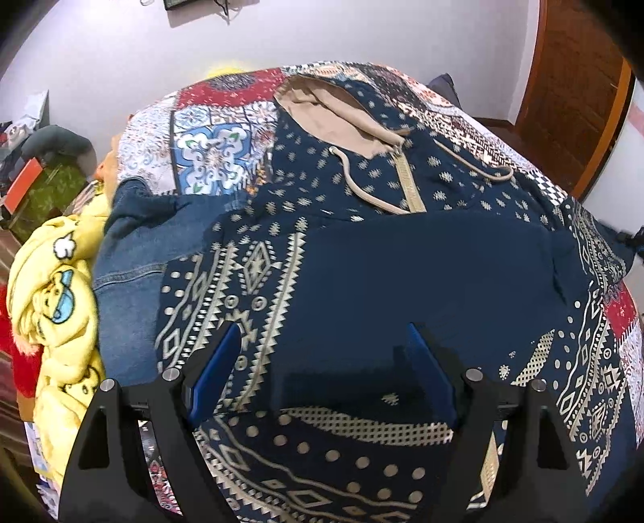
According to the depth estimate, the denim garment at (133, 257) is 23.8 centimetres from the camera.
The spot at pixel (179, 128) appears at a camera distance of 30.7 centimetres.
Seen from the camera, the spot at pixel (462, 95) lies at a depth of 119.4 centimetres.
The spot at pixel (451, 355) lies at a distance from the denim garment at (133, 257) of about 32.5 centimetres.
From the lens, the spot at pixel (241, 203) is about 30.2 centimetres away.
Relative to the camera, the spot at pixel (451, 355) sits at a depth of 8.0 centimetres.
